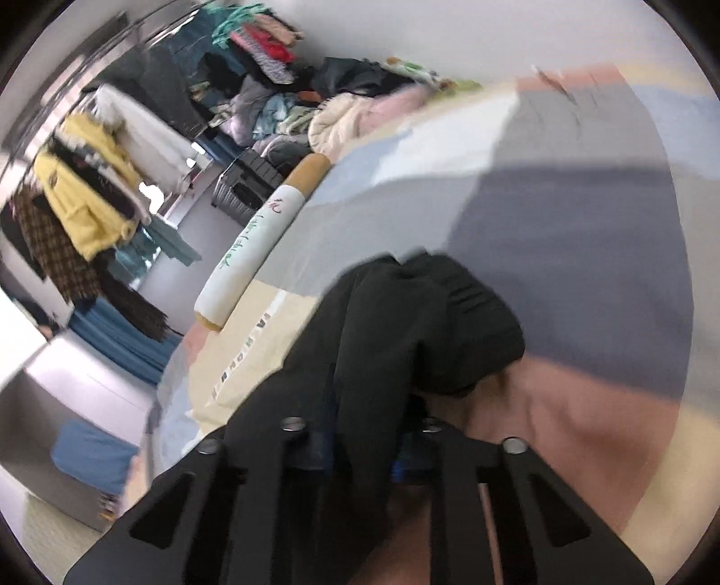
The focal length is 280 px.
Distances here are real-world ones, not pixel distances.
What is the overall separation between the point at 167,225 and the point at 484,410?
156.6 centimetres

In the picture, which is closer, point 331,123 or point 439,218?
point 439,218

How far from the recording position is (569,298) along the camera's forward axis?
116 millimetres

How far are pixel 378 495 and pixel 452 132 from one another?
37.9 cm

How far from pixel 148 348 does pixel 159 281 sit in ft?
1.563

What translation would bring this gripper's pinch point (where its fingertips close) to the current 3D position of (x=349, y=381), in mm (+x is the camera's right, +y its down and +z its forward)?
(-4, -9, -37)

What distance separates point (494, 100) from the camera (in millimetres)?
294

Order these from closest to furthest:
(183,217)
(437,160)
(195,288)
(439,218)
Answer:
(439,218)
(437,160)
(183,217)
(195,288)

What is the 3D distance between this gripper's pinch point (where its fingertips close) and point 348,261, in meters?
0.167

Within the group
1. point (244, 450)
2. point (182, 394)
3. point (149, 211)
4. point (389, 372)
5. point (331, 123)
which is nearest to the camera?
point (244, 450)

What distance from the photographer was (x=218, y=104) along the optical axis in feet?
3.850

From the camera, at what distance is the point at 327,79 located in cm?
109.1

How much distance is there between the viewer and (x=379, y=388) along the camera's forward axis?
0.294 feet

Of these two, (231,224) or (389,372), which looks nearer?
(389,372)

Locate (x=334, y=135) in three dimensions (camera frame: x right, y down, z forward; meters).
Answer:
(-0.111, -0.803, 1.175)

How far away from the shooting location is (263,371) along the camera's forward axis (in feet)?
0.880

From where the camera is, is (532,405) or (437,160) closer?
(532,405)

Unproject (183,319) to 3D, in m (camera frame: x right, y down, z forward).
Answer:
(-1.258, 0.138, 1.716)

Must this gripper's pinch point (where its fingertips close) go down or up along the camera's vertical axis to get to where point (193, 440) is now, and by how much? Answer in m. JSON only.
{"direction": "down", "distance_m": 0.153}

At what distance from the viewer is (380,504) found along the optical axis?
0.072 m

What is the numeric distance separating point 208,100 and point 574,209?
5.849 ft

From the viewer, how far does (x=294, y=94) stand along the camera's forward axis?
1.247 metres

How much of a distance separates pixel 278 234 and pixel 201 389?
0.312m

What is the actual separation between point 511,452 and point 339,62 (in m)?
1.655

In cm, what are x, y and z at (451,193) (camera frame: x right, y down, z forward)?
(8.7, -9.9, 23.2)

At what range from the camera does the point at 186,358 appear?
553 mm

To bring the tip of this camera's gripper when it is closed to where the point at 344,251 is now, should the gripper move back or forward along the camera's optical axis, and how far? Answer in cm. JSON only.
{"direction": "forward", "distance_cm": 16.6}
